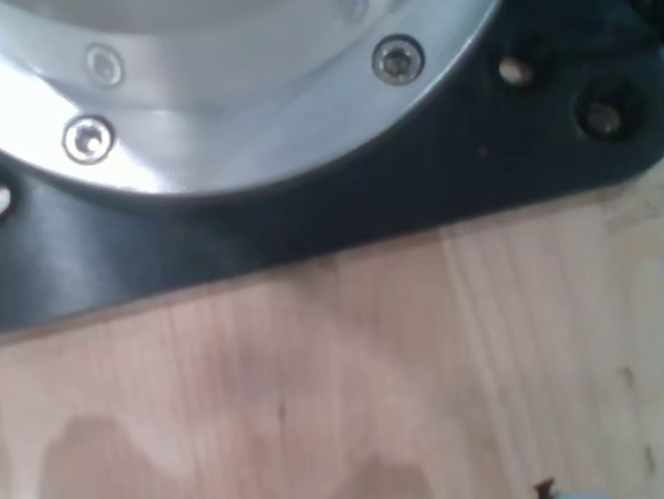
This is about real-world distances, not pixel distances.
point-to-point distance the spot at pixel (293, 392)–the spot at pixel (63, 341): 4.3 centimetres
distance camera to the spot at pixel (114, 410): 17.3 centimetres
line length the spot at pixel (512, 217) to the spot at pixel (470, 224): 0.7 centimetres
